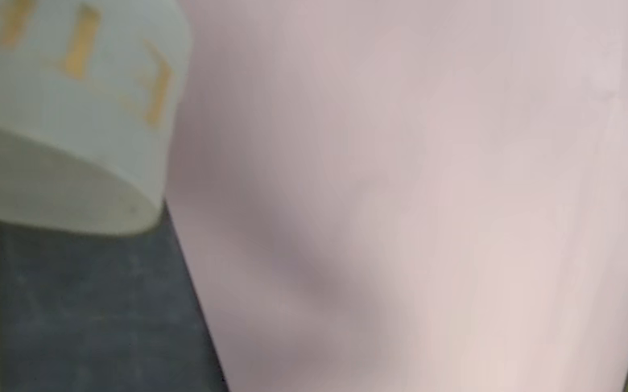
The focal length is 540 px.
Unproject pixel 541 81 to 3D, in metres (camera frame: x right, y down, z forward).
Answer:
(0.062, -0.028, 0.152)

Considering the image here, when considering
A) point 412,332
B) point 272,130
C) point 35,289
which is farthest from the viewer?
point 412,332

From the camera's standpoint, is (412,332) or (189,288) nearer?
(189,288)

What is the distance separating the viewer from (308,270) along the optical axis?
0.11m

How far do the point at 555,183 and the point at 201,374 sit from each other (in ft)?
0.38

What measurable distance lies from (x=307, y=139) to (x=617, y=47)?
12.0 cm

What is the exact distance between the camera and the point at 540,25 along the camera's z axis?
0.495 feet

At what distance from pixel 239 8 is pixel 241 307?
1.96 inches

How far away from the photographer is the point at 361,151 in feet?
0.39

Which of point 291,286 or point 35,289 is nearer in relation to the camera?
point 35,289

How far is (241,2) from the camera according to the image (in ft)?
0.33

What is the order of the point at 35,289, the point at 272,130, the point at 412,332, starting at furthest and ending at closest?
the point at 412,332
the point at 272,130
the point at 35,289

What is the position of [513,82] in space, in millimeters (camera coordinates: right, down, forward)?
(52, -26, 145)

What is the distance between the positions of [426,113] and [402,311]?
0.04 metres

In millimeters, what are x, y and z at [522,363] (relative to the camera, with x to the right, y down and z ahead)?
(63, 47, 156)

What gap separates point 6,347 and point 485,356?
0.380 feet

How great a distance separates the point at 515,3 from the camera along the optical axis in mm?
144

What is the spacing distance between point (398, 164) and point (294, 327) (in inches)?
1.62

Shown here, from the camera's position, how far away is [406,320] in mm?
128

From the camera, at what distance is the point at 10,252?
82 millimetres

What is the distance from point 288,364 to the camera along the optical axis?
0.11 m

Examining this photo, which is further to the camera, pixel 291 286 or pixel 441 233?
pixel 441 233

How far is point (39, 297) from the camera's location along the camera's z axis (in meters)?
0.08
